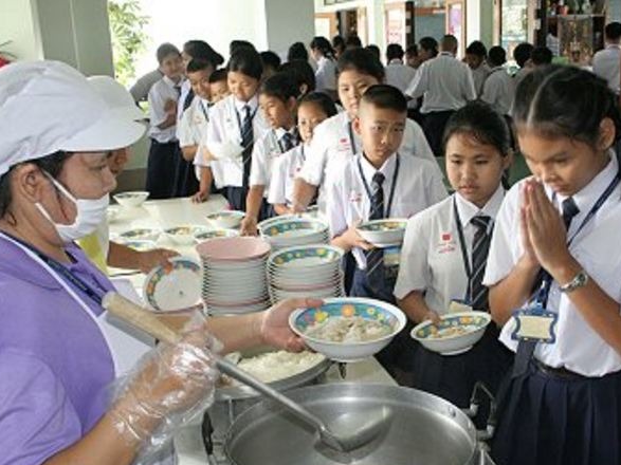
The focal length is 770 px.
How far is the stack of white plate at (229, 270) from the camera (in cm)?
204.5
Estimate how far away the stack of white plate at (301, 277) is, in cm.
198.6
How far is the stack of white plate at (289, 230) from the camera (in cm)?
243.8
